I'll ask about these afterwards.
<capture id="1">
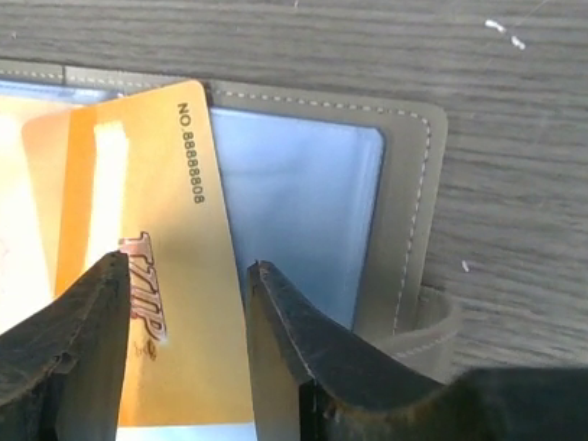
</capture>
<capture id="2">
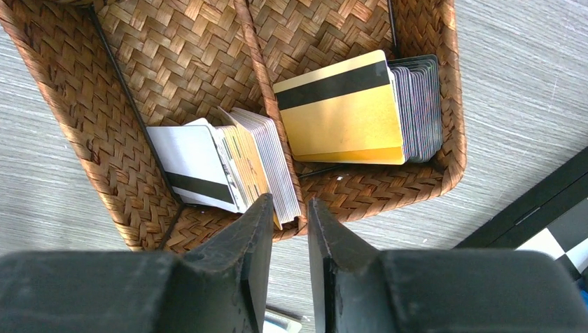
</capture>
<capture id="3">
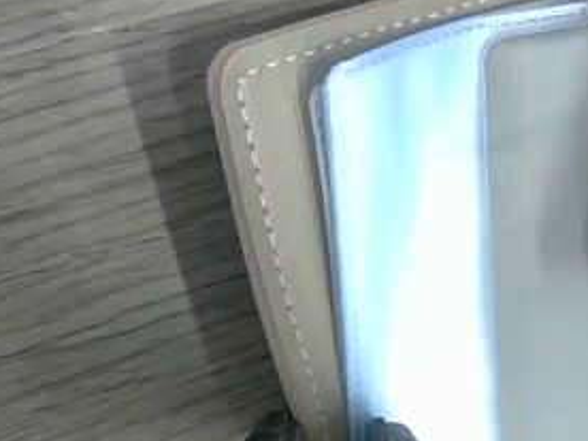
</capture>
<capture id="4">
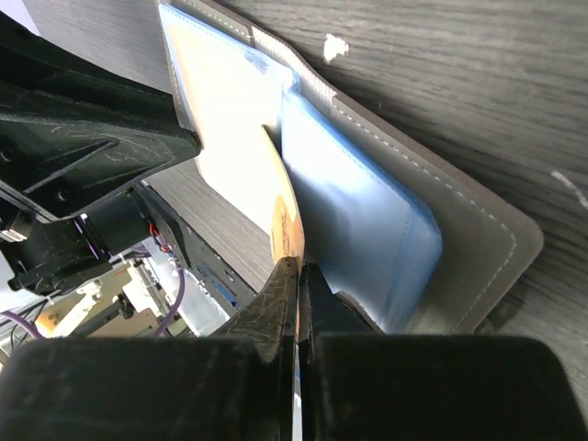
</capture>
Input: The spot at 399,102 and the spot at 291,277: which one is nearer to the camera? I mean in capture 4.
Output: The spot at 399,102 is closest.
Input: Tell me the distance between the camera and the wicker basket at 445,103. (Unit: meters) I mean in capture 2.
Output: About 0.157 m.
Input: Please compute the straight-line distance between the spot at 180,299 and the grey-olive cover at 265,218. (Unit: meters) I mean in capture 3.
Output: 0.018 m
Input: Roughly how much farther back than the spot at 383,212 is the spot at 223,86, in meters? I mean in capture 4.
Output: By about 0.047 m.
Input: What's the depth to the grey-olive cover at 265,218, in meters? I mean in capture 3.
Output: Around 0.139 m.
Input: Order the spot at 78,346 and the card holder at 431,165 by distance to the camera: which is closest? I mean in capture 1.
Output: Should be the spot at 78,346.
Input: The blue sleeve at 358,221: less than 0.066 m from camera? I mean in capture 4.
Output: No
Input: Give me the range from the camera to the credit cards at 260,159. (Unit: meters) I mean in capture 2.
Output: It's about 0.152 m away.
